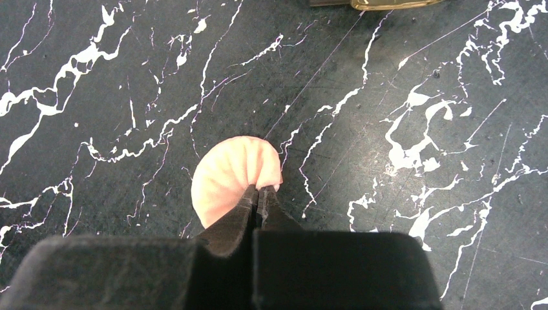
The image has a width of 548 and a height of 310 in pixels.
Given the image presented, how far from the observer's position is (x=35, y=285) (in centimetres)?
2.9

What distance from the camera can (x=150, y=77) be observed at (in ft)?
0.549

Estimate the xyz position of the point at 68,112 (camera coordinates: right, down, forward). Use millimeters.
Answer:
(-133, -29, 178)

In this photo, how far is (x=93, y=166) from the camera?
0.176 m

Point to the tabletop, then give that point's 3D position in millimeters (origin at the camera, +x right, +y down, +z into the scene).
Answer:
[420,97], at (74, -31, 141)

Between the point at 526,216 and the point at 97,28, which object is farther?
the point at 97,28

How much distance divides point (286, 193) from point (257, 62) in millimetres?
74

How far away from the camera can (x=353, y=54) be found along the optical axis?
0.146 meters

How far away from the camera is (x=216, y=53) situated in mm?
159

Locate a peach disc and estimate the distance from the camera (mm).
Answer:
[236,174], 149 mm

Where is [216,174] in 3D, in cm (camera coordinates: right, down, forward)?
(-3.1, 0.9, 15.0)

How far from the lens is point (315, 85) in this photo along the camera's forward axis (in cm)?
15.0

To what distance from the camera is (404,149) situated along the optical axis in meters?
0.143

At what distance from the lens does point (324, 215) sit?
151 millimetres

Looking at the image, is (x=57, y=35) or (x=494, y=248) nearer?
(x=494, y=248)

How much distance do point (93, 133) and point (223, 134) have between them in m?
0.087

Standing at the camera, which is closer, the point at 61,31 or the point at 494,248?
the point at 494,248

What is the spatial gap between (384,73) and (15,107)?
0.234 meters

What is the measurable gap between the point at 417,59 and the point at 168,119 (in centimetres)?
14.0
